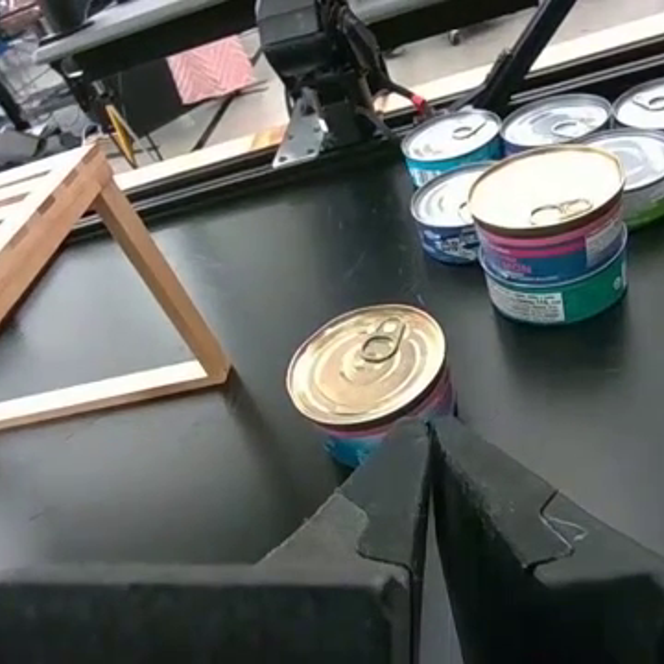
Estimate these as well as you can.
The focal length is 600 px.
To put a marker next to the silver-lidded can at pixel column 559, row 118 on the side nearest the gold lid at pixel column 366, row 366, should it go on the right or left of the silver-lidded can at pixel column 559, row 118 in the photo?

left

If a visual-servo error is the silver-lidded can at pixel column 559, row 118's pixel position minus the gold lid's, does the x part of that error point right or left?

right

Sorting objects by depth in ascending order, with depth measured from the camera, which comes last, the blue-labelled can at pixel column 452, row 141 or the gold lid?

the blue-labelled can

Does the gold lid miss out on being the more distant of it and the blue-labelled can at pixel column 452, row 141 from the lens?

yes

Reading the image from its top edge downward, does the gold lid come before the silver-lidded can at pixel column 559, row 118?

no

